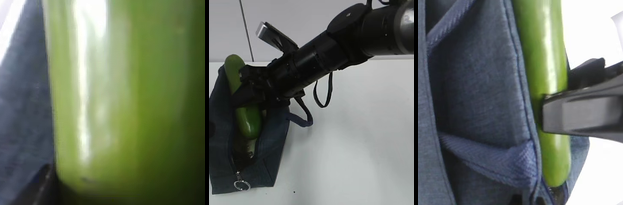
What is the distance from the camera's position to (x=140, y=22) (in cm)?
8.0

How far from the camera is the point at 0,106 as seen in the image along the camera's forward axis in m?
0.129

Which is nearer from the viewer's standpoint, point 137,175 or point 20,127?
point 137,175

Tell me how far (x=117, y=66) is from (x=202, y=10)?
2.2cm

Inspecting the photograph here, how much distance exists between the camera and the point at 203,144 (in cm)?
9.2

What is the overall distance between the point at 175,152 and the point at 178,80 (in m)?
0.017

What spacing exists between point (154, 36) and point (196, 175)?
1.42 inches

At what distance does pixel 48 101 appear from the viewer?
12.7 cm

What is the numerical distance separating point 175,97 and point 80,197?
0.110 feet

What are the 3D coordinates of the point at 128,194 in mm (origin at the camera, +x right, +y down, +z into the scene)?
(6, 21, 89)

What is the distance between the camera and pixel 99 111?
86 mm

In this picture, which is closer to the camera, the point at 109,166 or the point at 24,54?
the point at 109,166

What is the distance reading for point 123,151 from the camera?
0.087m

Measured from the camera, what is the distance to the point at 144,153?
0.284 feet

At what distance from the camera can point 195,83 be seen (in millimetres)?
86

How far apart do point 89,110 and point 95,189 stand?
1.9cm

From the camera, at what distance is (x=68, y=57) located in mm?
88

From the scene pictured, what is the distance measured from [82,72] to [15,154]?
6.1 cm

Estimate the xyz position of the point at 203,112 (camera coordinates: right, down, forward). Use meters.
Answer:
(0.024, 0.002, 0.089)

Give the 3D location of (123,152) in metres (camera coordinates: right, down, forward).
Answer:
(0.005, 0.011, 0.087)
